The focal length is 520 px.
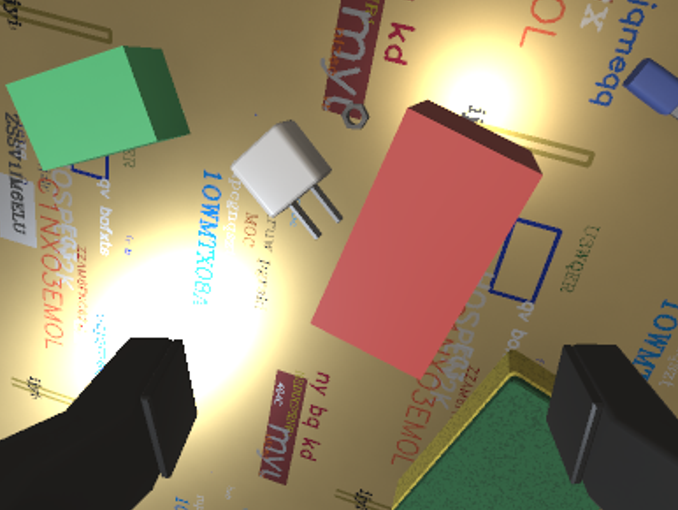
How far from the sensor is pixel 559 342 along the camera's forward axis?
22.3cm

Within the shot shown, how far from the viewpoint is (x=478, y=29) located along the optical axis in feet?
0.635

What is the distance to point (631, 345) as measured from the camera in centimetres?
21.5

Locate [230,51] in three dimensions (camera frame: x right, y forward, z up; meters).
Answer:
(-0.044, 0.223, 0.084)

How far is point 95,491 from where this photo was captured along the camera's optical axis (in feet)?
0.284

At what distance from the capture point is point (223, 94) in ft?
0.753

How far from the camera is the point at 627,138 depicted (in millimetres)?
190

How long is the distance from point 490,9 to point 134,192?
0.587 ft

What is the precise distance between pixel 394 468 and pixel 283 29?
219 millimetres

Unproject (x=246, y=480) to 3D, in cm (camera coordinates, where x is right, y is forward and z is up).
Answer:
(-5.3, 30.2, -13.3)

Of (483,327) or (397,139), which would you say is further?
(483,327)

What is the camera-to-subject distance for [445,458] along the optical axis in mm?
225

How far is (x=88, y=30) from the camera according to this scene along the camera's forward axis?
0.237 metres

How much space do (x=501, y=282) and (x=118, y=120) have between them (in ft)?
0.569

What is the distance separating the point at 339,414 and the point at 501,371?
91mm
